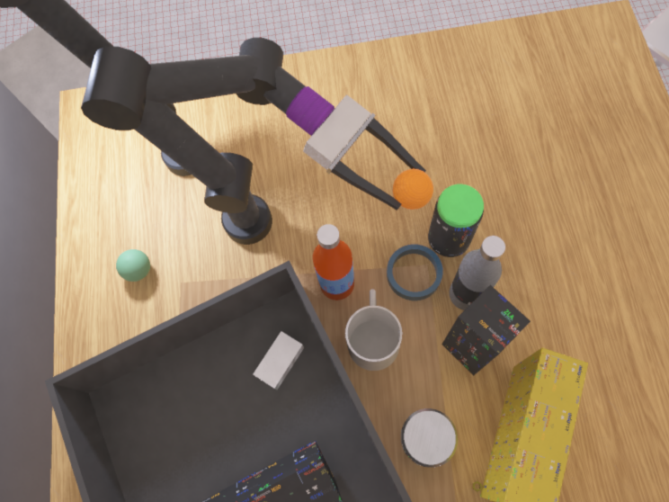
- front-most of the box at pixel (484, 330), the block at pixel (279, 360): box
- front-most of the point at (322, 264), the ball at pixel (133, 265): point at (322, 264)
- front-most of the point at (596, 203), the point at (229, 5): point at (596, 203)
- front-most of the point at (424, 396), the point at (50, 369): point at (424, 396)
